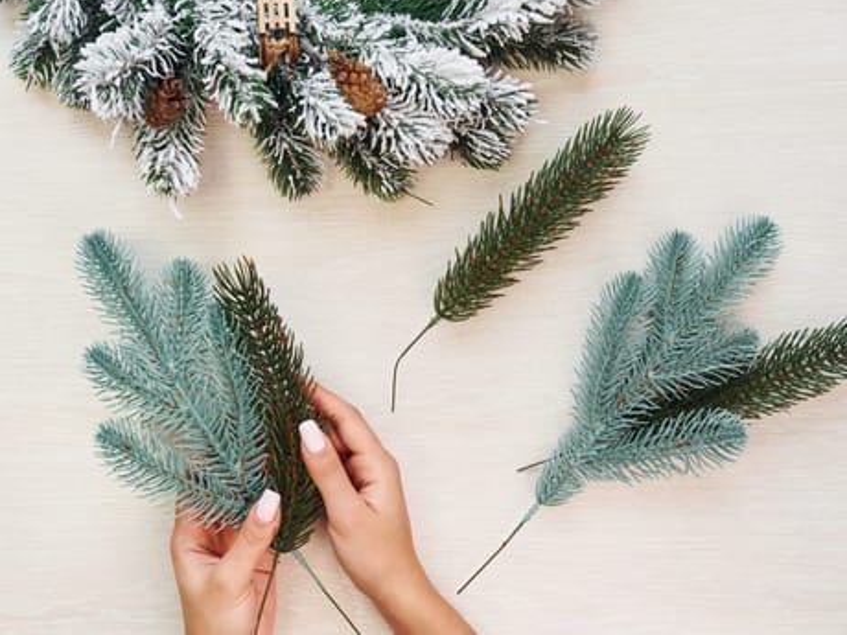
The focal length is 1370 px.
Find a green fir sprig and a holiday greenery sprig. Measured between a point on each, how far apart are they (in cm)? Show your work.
Green fir sprig: at (680, 369), depth ≈ 82.3 cm
Holiday greenery sprig: at (534, 218), depth ≈ 81.7 cm
Offset in the image plane ≈ 12.6 cm
Depth offset = 82.3 - 81.7 = 0.6 cm
Distance = sqrt(offset in the image plane^2 + depth offset^2) = sqrt(12.6^2 + 0.6^2) = 12.6 cm
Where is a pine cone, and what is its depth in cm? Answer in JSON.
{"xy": [358, 83], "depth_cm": 81.0}
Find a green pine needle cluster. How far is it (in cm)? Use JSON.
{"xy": [201, 387], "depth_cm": 80.6}
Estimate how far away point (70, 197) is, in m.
0.888
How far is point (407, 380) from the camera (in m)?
0.881
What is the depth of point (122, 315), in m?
0.813
